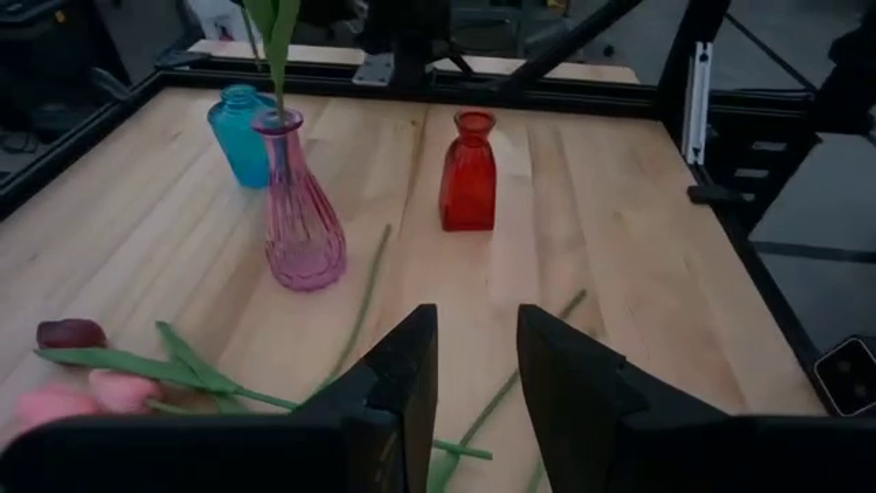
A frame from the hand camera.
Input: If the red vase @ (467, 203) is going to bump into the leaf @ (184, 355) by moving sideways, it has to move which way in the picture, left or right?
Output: Left.
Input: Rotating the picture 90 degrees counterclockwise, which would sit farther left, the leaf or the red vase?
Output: The red vase.
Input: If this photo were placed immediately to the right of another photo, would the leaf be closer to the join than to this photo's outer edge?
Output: Yes.
